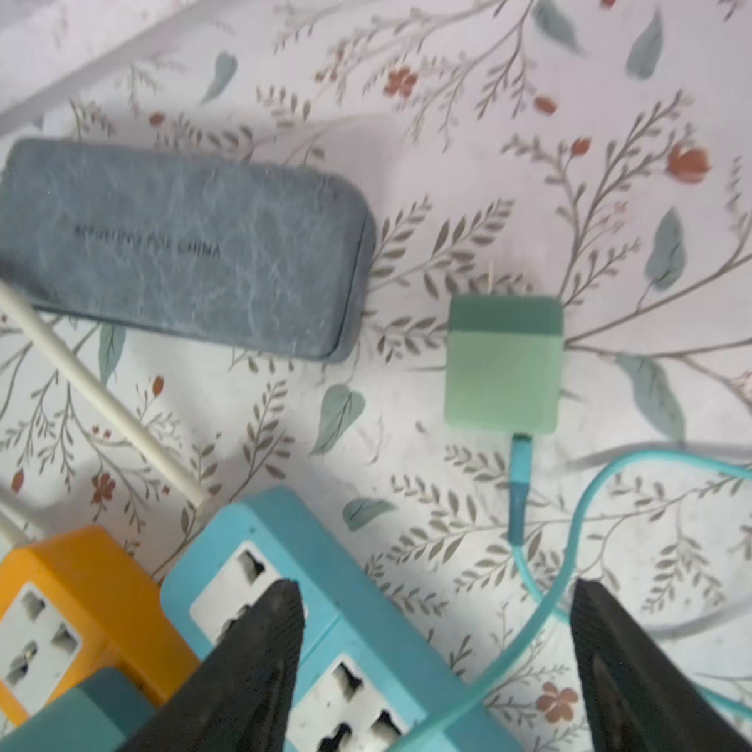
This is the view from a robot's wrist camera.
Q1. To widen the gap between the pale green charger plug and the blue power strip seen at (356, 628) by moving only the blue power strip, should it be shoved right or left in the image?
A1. Left

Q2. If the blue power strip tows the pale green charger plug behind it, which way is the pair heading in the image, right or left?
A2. Left

